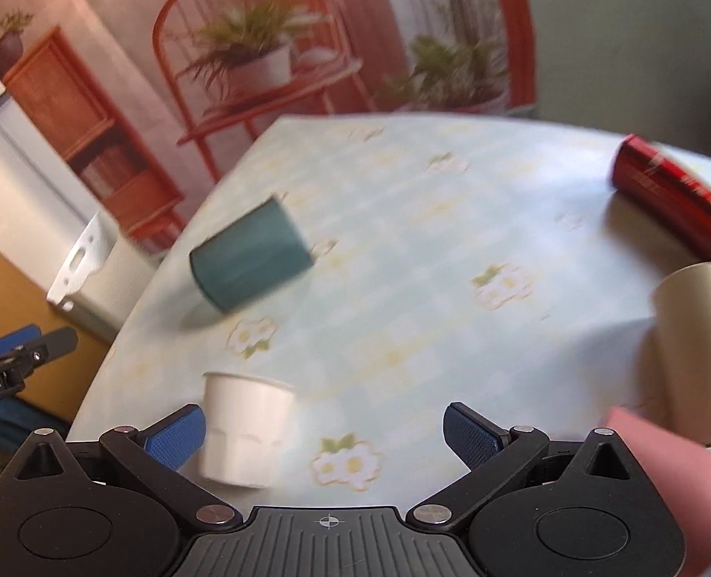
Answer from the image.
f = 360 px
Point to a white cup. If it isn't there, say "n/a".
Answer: (245,436)
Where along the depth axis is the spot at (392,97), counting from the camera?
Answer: 85.6 centimetres.
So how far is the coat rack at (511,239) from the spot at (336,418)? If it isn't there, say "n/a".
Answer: n/a
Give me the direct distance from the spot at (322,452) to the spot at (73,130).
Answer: 90.0 centimetres.
